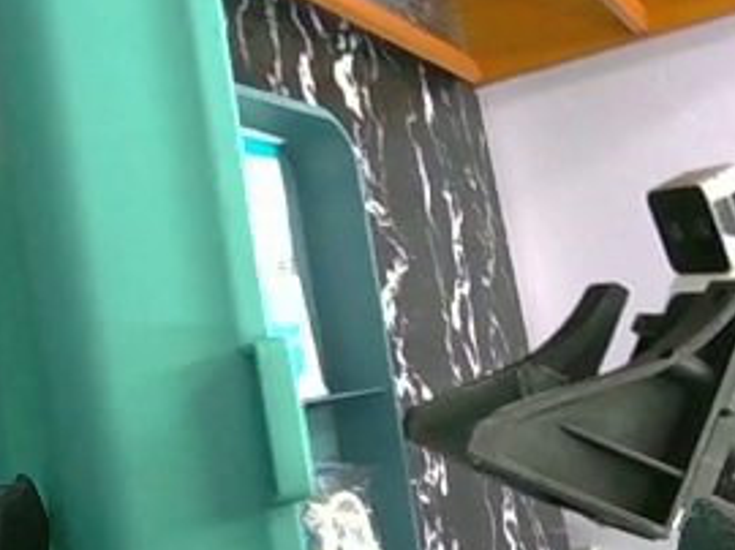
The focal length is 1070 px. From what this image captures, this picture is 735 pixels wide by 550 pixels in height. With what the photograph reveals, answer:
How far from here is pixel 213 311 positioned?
127mm

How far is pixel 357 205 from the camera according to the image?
42.1cm

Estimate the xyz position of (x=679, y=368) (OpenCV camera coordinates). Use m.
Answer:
(0.114, 0.035, 0.388)

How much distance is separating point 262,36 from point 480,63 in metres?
0.284

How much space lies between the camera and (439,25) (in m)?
0.844

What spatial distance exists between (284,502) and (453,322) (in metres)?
0.669

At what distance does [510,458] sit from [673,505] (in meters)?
0.063

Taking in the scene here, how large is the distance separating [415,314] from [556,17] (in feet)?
0.884

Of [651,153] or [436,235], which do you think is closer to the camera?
[436,235]

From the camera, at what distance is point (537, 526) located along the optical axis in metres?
0.867

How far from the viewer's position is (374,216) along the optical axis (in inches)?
28.04

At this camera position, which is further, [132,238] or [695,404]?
[695,404]

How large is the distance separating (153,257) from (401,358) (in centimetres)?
58.5

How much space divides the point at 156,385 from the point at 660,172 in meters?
0.824

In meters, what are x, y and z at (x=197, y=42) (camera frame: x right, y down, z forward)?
(-0.020, -0.027, 0.129)

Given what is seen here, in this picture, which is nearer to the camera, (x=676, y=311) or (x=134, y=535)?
(x=134, y=535)

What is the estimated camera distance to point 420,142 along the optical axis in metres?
0.799

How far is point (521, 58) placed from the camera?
851mm

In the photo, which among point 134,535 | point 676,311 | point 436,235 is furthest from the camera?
point 436,235

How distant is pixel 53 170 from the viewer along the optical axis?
123 mm

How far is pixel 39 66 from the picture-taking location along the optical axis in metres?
0.124

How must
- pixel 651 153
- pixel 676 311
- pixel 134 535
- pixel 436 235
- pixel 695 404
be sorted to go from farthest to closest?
pixel 651 153 > pixel 436 235 > pixel 676 311 > pixel 695 404 > pixel 134 535

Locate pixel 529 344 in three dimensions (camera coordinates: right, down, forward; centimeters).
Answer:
(14.6, 6.4, 96.4)
